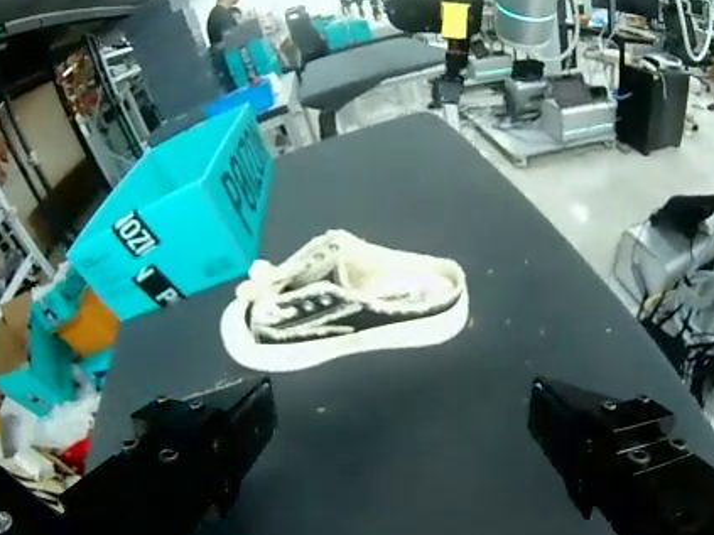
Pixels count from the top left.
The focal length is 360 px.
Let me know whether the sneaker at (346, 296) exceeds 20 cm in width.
No.

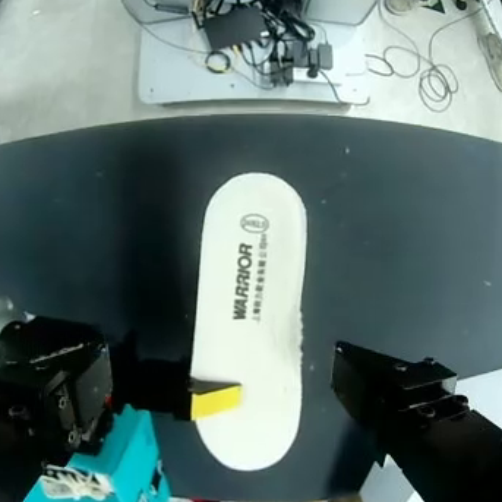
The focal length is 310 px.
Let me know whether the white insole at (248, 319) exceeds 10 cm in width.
No.

